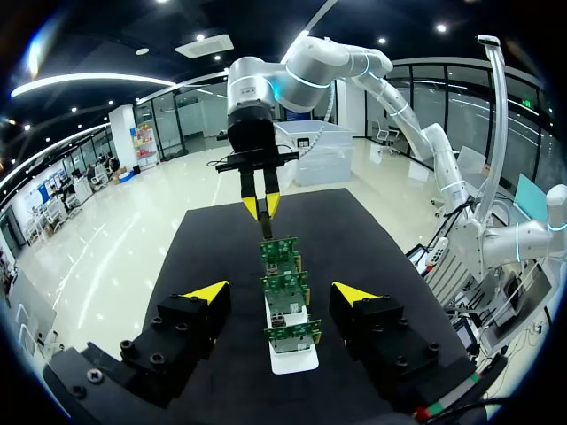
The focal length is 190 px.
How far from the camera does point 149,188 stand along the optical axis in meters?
3.299

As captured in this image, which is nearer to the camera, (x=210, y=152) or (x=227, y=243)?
(x=227, y=243)

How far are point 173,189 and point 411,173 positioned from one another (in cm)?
470.6

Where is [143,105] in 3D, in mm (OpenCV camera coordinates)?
(-4661, -3618, 4005)

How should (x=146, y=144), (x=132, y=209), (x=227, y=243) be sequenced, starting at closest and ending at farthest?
(x=227, y=243) → (x=132, y=209) → (x=146, y=144)

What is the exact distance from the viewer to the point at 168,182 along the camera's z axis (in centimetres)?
337.9

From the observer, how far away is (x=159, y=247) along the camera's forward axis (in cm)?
174.2

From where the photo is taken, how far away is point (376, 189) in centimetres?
252.7

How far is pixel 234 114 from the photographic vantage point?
0.238 m

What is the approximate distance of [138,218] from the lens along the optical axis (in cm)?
230.1

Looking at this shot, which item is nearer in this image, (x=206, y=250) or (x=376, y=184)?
(x=206, y=250)

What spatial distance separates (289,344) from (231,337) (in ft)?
0.470

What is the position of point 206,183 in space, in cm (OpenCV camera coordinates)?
(-138.0, -55.8, 305.2)

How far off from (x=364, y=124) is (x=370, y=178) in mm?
3324

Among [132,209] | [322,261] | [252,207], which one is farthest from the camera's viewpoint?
[132,209]

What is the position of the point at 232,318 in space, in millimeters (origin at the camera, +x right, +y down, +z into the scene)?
(-109, 212, 332)

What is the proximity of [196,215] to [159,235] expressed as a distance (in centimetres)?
175.4

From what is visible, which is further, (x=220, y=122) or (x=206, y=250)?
(x=220, y=122)

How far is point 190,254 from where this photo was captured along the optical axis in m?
0.495

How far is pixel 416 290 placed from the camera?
0.332 metres

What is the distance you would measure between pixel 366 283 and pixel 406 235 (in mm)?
1660

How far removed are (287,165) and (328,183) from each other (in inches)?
25.90

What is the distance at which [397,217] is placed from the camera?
75.82 inches
